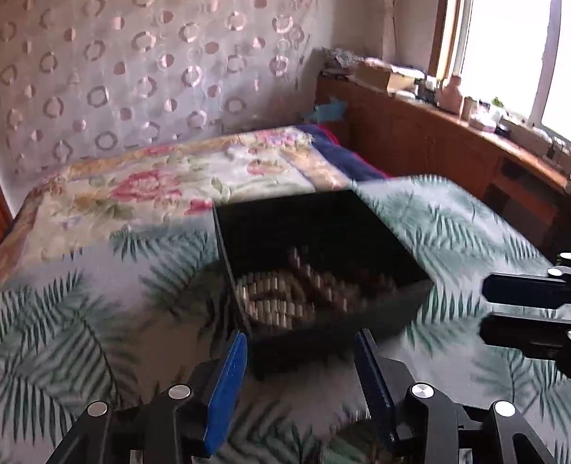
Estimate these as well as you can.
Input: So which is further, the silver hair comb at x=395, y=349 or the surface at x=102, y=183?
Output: No silver hair comb in view
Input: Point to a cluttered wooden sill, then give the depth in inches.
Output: x=489, y=134, 43.6 inches
